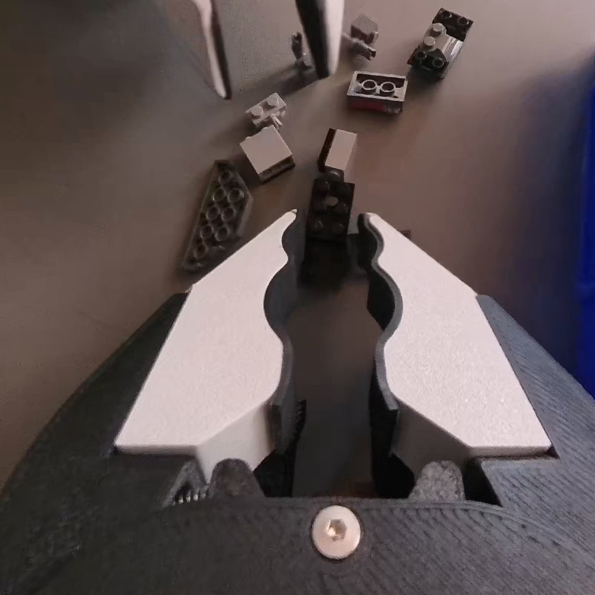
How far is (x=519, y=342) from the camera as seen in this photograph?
0.081 metres

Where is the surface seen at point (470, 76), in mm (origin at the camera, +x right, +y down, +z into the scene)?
(78, -99, 163)

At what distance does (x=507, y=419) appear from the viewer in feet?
0.225

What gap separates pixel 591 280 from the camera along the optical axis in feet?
0.358

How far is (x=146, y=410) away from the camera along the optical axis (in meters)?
0.074

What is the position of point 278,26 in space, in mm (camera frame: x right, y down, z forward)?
(-8, -130, 180)

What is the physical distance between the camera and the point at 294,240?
0.127 meters

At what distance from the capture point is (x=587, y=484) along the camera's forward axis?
0.060 m

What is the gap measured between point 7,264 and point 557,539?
20.2cm

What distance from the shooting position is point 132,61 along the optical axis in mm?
188

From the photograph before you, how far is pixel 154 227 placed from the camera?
0.568 feet

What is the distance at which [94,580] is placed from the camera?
0.173ft

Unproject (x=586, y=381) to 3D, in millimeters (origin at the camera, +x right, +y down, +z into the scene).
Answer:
(82, 23, 109)
